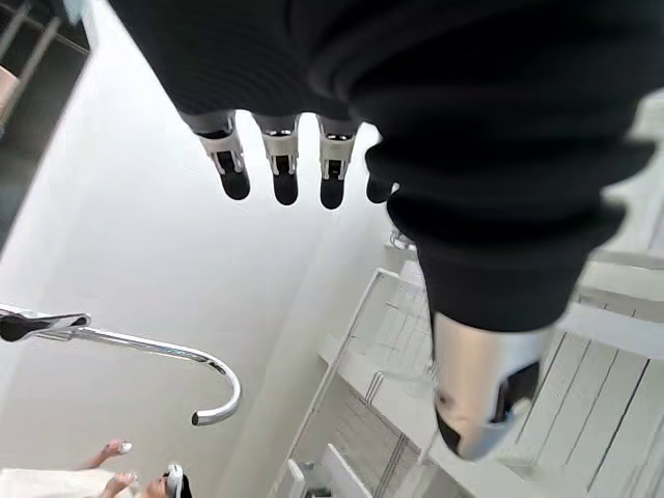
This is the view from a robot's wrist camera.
Q1. How much farther away does the spot at pixel x=170, y=57 sit than the spot at pixel x=485, y=115? Use a full sentence.
A1. The depth gap between the spot at pixel x=485, y=115 and the farther spot at pixel x=170, y=57 is 25 millimetres.

Q2. how far is it the spot at pixel x=216, y=36 to the spot at pixel x=320, y=68
Use a full sentence.
A2. In the real scene, the spot at pixel x=216, y=36 and the spot at pixel x=320, y=68 are separated by 23 millimetres, point to point.

Q3. What's the as-the-crow-flies distance from the spot at pixel x=454, y=440 to the spot at pixel x=466, y=421? Use a full sentence.
A3. As the crow flies, the spot at pixel x=454, y=440 to the spot at pixel x=466, y=421 is 10 millimetres.

Q4. How far is the spot at pixel x=454, y=440 from where the picture was taken? Use a full sentence.
A4. The image puts the spot at pixel x=454, y=440 at a depth of 87 millimetres.

